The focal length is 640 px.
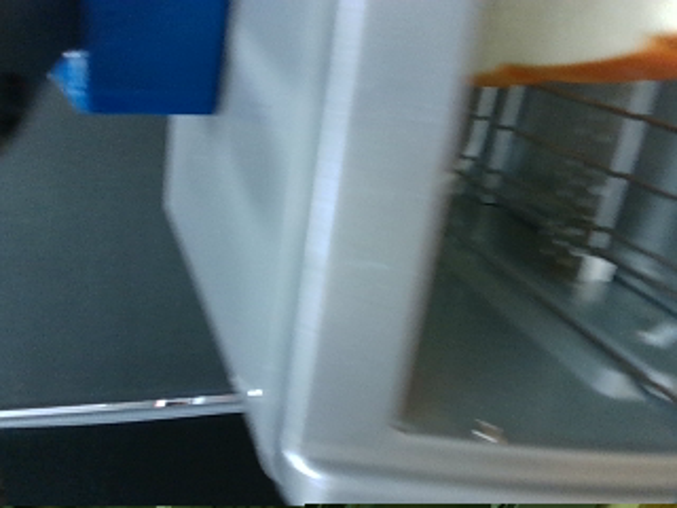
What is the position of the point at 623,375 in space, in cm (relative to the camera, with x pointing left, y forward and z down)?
(-8.1, 19.4, 3.7)

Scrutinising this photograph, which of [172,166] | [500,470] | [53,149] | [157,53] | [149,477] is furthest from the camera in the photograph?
[149,477]

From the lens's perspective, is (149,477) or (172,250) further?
(149,477)

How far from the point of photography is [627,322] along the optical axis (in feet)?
0.768

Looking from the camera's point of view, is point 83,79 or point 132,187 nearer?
point 83,79

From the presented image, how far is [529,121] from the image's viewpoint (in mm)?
323

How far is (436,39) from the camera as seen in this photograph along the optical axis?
0.390ft

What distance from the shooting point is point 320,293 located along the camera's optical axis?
13.4cm

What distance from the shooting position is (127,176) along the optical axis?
52.8 cm

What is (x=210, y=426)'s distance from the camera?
30.14 inches

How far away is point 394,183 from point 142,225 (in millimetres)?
475

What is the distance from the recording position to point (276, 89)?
0.488 ft

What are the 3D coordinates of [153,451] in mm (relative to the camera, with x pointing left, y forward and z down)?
(220, 732, 224)

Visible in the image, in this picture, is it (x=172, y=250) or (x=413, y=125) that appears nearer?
(x=413, y=125)

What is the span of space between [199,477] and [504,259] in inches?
22.33

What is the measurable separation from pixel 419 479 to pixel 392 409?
0.018 meters

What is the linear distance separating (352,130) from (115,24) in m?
0.081

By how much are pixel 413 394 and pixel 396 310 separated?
0.038m

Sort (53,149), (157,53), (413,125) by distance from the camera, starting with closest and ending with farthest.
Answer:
(413,125) → (157,53) → (53,149)

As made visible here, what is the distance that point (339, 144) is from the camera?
0.125 metres

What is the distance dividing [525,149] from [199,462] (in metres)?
0.567

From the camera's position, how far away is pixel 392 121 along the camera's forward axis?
0.403 ft

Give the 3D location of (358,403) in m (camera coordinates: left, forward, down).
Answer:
(-0.002, 0.143, 0.033)
